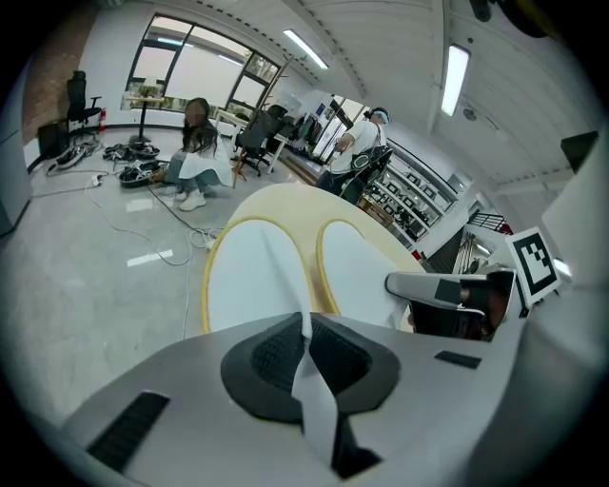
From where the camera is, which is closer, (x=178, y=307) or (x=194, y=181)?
(x=178, y=307)

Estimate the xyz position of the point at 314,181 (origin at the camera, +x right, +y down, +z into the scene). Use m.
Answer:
(0.216, -1.609, 3.569)

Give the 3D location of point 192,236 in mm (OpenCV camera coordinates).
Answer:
(-859, -50, 926)

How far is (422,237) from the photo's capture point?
249.8cm

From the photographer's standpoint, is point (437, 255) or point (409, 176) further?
point (437, 255)

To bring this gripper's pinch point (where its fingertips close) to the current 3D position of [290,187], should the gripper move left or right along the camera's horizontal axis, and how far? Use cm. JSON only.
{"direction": "left", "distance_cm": 5.7}

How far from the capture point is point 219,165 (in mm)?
1082

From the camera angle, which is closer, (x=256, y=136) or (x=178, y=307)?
(x=178, y=307)

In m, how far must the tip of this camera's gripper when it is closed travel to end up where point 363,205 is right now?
3.275

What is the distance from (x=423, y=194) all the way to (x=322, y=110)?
15.629 feet

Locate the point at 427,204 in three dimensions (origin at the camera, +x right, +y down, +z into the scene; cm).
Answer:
(251.9, -78.9, 241.8)

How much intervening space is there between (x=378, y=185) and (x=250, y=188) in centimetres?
252.3

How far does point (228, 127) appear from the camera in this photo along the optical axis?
2.932 m

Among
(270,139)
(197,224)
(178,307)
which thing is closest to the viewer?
(178,307)

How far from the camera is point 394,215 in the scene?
2.908m

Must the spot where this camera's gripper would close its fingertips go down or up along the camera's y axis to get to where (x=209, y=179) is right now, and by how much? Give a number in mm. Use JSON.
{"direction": "up", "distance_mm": 654}

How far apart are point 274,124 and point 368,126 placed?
133.6 cm

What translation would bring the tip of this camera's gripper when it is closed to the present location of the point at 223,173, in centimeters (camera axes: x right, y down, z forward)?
(-77.5, -69.7, 104.1)

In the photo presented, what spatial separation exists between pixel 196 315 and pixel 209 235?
2.063 ft

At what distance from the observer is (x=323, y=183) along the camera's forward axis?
153.6 cm

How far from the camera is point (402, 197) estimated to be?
2600 mm

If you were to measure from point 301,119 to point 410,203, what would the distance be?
172.75 inches

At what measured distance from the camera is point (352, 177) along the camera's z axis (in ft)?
4.585

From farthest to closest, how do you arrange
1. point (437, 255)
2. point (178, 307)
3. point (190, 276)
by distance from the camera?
1. point (437, 255)
2. point (190, 276)
3. point (178, 307)

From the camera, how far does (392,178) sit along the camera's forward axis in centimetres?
274.0

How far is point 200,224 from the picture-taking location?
1036mm

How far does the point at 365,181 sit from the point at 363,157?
0.251m
